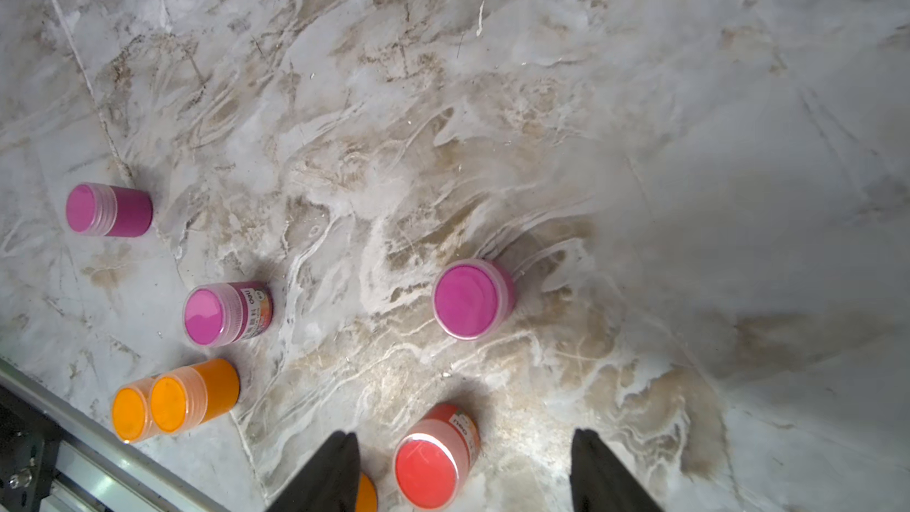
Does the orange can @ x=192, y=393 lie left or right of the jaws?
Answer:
left
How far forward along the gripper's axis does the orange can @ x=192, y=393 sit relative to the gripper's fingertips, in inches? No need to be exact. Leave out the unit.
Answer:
3
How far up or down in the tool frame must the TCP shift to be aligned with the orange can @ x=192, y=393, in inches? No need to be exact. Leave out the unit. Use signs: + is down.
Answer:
3
